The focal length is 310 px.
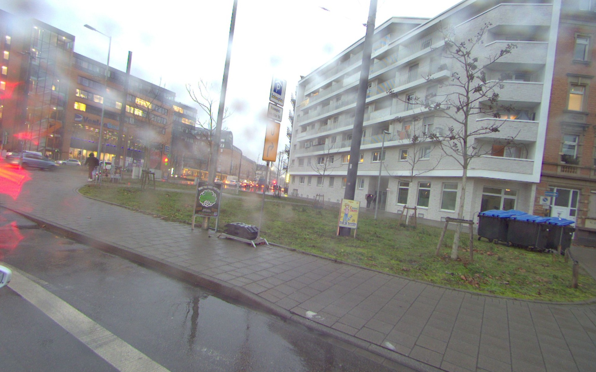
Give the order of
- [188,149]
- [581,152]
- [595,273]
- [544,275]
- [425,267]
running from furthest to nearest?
[188,149] → [581,152] → [595,273] → [544,275] → [425,267]

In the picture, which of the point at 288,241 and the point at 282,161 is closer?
the point at 282,161

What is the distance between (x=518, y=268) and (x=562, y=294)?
7.28 ft

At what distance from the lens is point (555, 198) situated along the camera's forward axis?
75.1 ft

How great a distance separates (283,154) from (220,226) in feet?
10.6

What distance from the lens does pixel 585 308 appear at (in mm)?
5401

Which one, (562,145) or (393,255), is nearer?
(393,255)

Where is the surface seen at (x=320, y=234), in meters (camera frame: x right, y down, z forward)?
(0.72, 1.30, 10.33)

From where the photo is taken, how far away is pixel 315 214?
1709cm

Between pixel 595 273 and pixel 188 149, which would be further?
pixel 188 149

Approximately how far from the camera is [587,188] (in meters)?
22.6

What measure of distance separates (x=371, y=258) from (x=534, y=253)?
8970 mm

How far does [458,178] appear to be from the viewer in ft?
84.2

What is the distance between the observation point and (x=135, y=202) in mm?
12296

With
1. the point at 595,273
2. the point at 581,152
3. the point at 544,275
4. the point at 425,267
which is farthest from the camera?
the point at 581,152

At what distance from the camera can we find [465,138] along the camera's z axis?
25.6 ft

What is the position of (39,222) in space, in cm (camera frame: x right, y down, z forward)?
(-625, 65, 736)

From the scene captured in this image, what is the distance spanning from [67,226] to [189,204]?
722 centimetres

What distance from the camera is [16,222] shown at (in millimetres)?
7244

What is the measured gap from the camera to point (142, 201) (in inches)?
504

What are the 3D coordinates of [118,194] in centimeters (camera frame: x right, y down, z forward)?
(-870, 1, 1474)

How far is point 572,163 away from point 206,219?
1053 inches

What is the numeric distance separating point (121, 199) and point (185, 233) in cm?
684
